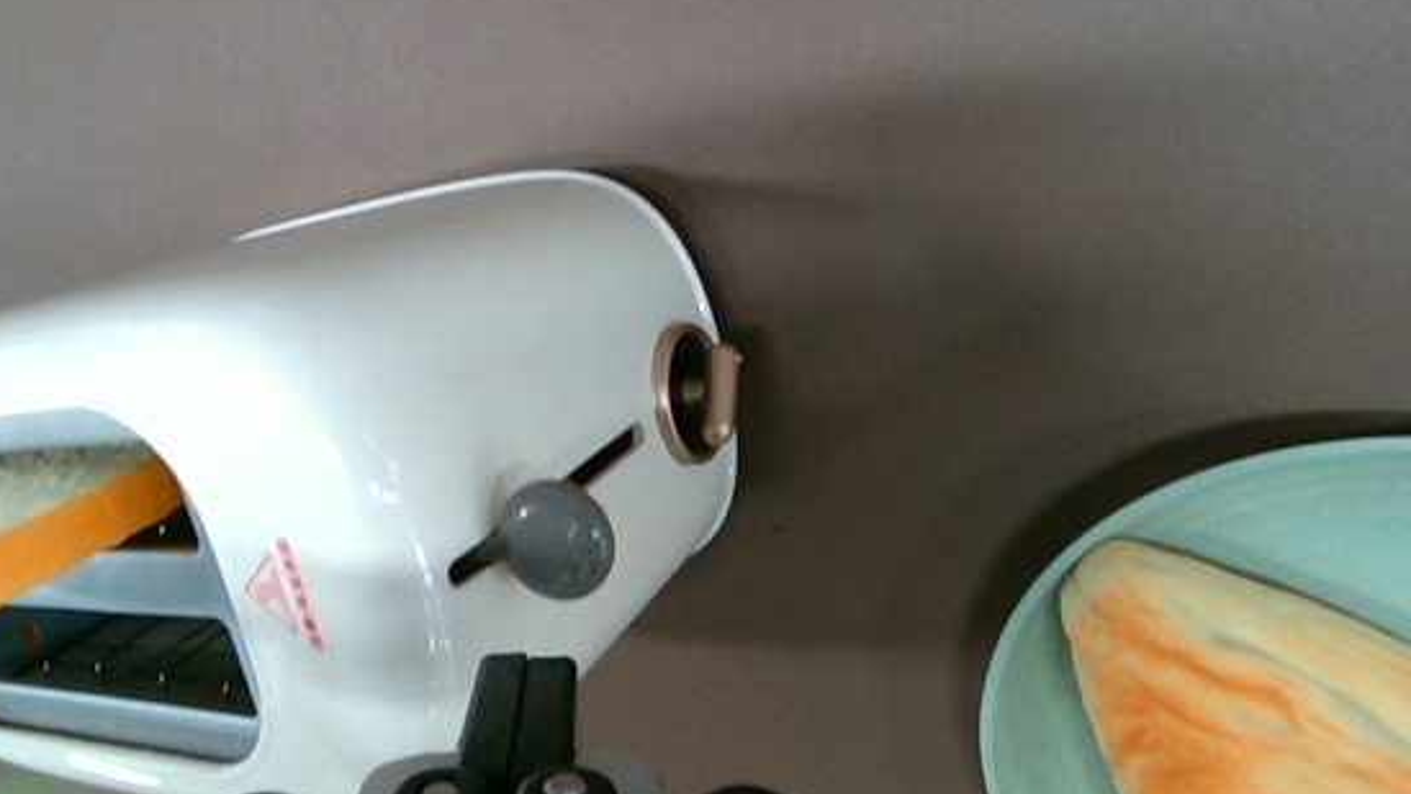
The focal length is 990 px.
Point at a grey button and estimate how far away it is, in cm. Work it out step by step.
Location: (556, 538)
Edges: (513, 496), (600, 583)
Size in pixels = sqrt((600 - 513)^2 + (583 - 496)^2) = 123 px
True size: about 2.3 cm
Distance from the camera = focal length * true size / size in pixels = 990 * 2.3 / 123 = 18.5 cm
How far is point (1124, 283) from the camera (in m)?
0.26
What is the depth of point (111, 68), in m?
0.41
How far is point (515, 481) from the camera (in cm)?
20.4
